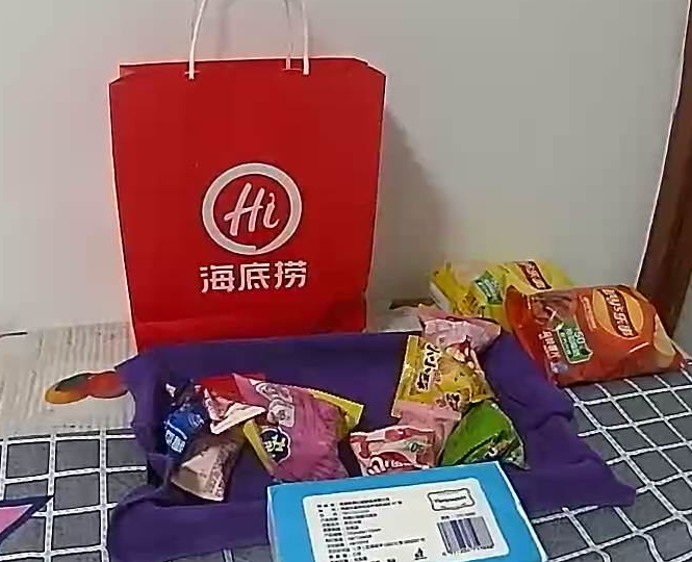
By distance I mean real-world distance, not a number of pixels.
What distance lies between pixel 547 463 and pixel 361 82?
1.133ft

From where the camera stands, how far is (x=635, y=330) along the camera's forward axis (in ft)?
2.031

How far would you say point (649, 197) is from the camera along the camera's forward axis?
2.692ft

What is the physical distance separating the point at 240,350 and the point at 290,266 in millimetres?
87

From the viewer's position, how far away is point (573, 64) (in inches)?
27.62

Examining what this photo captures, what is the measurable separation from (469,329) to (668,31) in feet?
1.662

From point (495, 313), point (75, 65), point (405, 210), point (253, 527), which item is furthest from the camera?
point (405, 210)

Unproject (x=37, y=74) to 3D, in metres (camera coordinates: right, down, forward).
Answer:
(-0.290, -0.207, 0.540)

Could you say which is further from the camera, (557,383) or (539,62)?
(539,62)

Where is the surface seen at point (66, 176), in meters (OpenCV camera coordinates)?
(-0.277, -0.112, 0.591)

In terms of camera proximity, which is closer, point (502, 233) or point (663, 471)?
point (663, 471)

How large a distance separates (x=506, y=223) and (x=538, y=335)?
0.214 metres

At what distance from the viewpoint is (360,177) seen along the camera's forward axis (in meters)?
0.555

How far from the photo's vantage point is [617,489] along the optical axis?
452mm

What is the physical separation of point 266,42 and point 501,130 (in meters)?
0.285

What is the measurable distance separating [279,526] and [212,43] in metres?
0.449

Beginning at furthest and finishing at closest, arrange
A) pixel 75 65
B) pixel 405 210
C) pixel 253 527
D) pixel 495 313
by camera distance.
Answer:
pixel 405 210
pixel 495 313
pixel 75 65
pixel 253 527

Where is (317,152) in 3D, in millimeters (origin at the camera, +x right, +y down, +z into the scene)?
(-24, -109, 533)

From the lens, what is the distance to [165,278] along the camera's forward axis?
0.552 m

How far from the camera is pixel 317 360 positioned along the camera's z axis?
0.579 m

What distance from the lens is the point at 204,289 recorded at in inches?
22.29

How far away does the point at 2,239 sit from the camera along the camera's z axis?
0.594 meters
